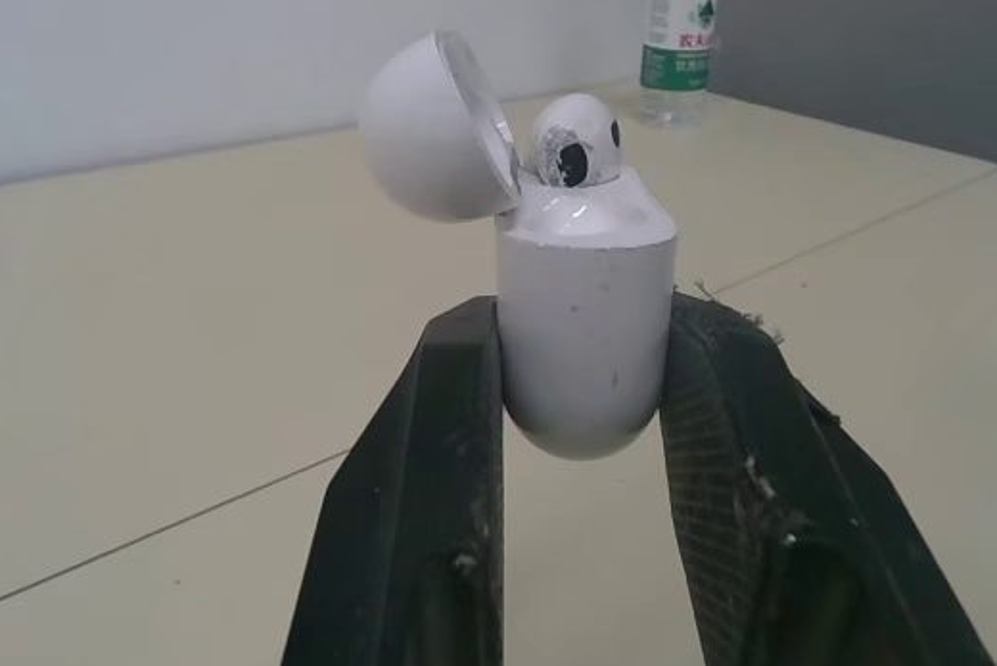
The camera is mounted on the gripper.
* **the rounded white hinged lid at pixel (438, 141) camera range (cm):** 7.5
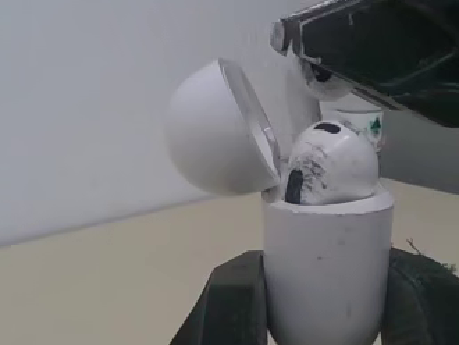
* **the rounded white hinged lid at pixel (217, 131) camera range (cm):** 7.9
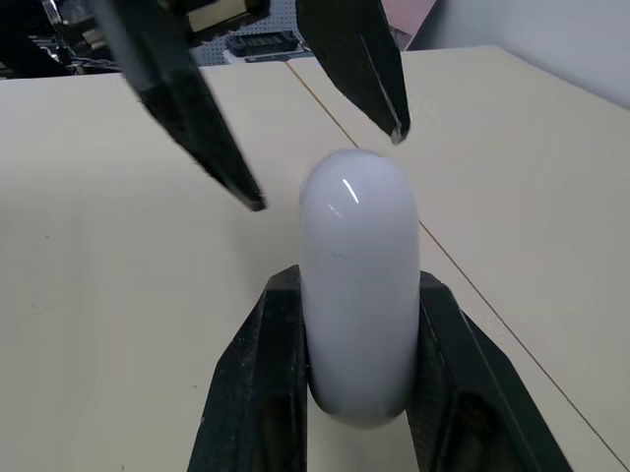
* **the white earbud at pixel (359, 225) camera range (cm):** 6.2
